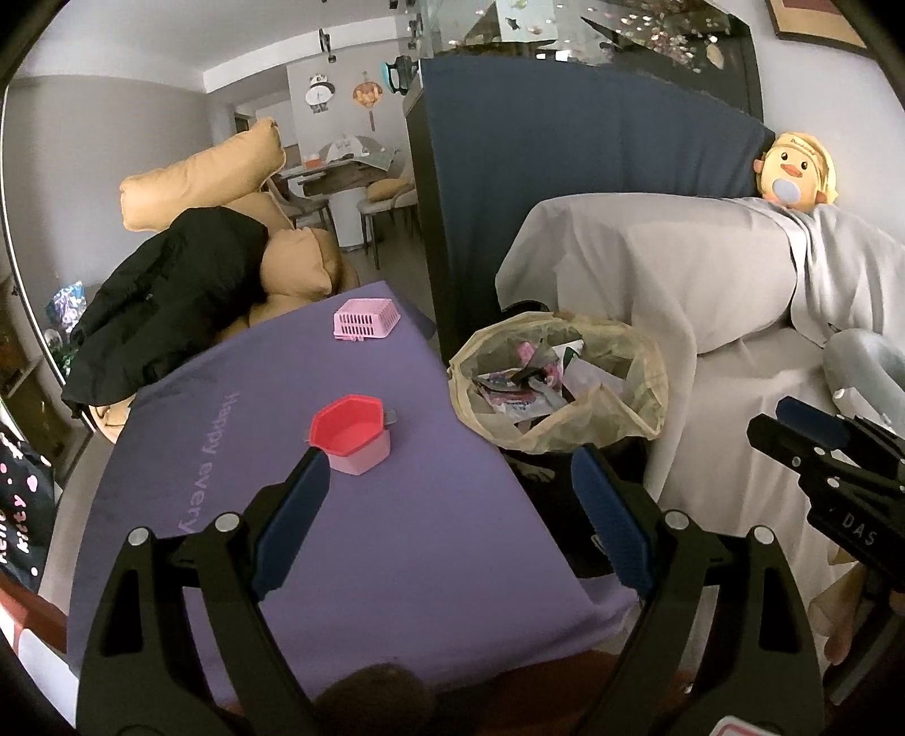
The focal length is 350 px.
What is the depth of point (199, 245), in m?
0.675
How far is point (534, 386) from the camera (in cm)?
33.4
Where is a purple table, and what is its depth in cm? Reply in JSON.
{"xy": [351, 544], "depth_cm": 21.6}
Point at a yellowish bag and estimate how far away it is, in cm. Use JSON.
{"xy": [557, 391], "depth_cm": 33.6}
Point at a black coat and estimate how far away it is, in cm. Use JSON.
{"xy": [170, 295], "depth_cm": 59.5}
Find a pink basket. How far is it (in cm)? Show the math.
Position in the image: (366, 319)
Edge pixels: (333, 319), (400, 319)
Apparent size = 400 - 333 = 67 px
Actual size ≈ 9.1 cm
Depth = focal length × actual size / apparent size = 350 × 9.1 / 67 = 47.5 cm
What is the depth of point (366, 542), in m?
0.216
